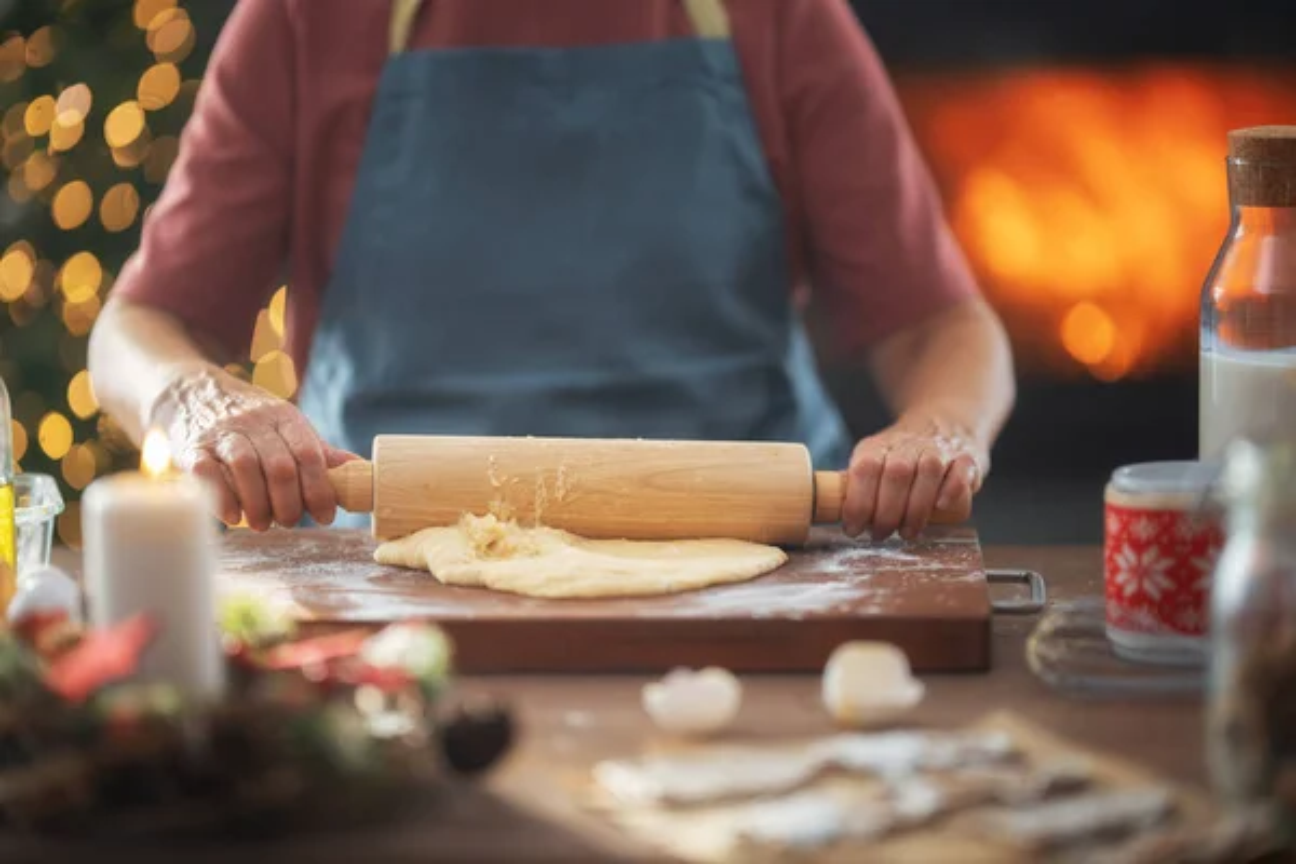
Operator: How long is the dough at <573, 562> at its longest point?
[1] 0.13 m
[2] 0.22 m
Robot: [2]
Operator: To grasp the red mug at <1161, 560>, what opening width is needed?
[1] 0.16 m
[2] 0.05 m
[3] 0.03 m
[4] 0.09 m
Robot: [2]
Operator: Width of the cracked eggshell at <869, 683> greater than 0.02 m?
[1] Yes
[2] No
Robot: [1]
